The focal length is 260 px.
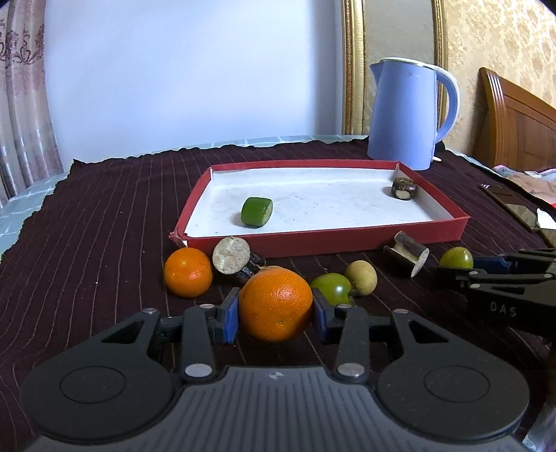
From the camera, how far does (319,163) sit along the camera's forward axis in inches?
15.70

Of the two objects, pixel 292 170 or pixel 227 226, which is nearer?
pixel 227 226

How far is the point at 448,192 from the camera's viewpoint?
38.3 cm

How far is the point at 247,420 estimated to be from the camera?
0.043m

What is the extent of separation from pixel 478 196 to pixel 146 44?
1099mm

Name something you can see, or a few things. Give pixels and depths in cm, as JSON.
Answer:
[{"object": "dark striped cloth", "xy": [104, 216], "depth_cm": 33.8}, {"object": "smaller orange", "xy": [188, 272], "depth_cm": 20.1}, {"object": "large orange", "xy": [275, 304], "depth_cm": 12.2}, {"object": "red tray", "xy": [323, 240], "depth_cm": 24.1}]

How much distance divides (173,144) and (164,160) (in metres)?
0.416

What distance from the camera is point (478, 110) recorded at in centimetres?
78.5

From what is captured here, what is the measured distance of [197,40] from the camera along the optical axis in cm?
70.4

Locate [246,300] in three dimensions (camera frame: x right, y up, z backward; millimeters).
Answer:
(-15, -35, -128)

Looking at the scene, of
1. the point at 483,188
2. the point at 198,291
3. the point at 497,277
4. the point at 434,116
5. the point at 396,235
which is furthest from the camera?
the point at 434,116

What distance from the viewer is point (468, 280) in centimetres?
15.6

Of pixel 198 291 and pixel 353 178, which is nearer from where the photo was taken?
pixel 198 291

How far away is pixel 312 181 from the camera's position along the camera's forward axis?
40.5 centimetres

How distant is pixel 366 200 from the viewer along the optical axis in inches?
13.84

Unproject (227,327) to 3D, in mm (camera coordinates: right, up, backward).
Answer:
(-21, -41, -106)

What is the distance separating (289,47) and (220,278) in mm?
860

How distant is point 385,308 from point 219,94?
34.93 inches
